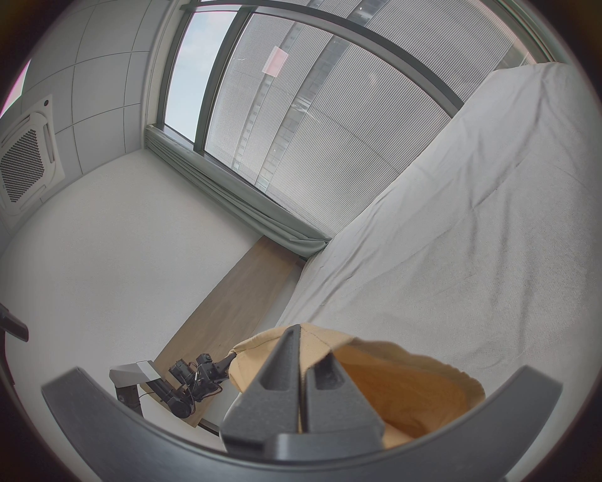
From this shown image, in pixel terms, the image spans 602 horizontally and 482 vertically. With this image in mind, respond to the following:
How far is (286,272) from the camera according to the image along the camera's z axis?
1.359 metres

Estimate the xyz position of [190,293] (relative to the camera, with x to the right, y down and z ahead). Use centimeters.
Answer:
(-73.4, 34.6, 93.1)

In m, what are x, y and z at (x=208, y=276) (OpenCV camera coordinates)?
(-0.662, 0.252, 1.066)

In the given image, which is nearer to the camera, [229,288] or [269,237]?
[229,288]

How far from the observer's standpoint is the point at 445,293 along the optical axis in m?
0.228

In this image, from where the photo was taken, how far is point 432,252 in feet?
1.045

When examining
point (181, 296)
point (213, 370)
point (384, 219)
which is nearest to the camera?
point (213, 370)

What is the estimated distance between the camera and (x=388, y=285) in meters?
0.391

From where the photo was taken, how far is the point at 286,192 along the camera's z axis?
137.5 centimetres

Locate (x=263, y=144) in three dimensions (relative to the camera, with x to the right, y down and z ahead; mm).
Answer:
(-302, -794, 1201)

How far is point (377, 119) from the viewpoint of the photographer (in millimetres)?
817

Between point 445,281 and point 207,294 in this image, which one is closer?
point 445,281

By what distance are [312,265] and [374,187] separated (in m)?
0.737

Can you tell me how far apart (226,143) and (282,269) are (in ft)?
4.204

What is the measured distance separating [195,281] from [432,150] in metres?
1.609

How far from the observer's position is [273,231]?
136.7 centimetres

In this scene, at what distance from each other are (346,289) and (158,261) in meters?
1.243

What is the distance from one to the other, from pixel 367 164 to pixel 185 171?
1664 millimetres

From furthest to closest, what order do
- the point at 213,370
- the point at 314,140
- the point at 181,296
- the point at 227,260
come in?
the point at 227,260, the point at 314,140, the point at 181,296, the point at 213,370

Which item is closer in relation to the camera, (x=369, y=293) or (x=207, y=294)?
(x=369, y=293)

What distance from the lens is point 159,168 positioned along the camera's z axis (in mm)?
1375

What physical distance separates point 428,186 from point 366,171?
619 mm

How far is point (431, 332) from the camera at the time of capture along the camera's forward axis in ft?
0.672
